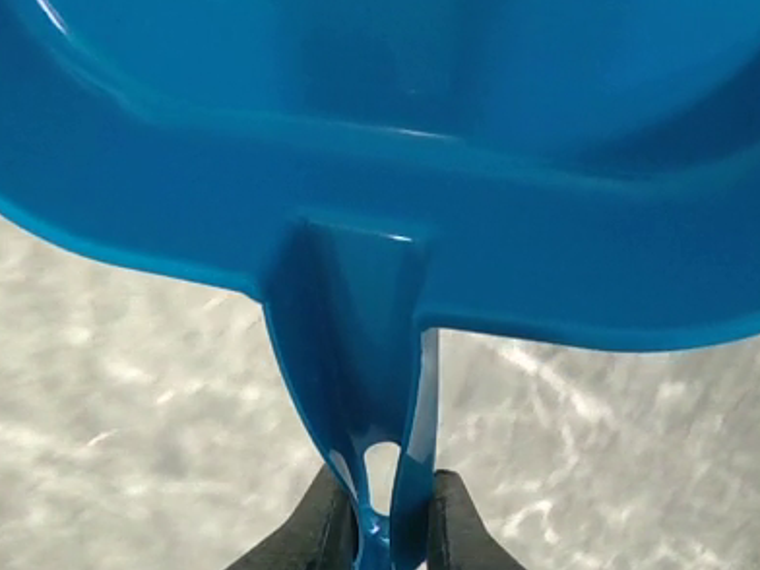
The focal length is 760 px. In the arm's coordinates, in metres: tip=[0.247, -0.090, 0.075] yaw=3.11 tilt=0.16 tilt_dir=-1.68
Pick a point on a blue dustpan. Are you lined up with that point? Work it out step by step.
Blue dustpan: at (611, 138)
Spot straight below the gripper: (403, 486)
Offset right in the image ≈ 0.028 m
Offset up in the image ≈ 0.074 m
Image right, in the arm's axes = (cos(yaw), sin(yaw)) = (cos(3.11), sin(3.11)) = (-1.000, 0.032)
Image up, in the arm's axes = (-sin(yaw), cos(yaw)) = (-0.032, -1.000)
Move = offset right × image right + offset up × image up = 0.028 × (-1.000, 0.032) + 0.074 × (-0.032, -1.000) = (-0.030, -0.073) m
Goal = tip + move = (0.247, -0.090) + (-0.030, -0.073) = (0.217, -0.163) m
Length of the move = √((-0.030)² + (-0.073)²) = 0.079 m
Lined up (within 0.02 m)? 0.079 ≥ 0.02, so no
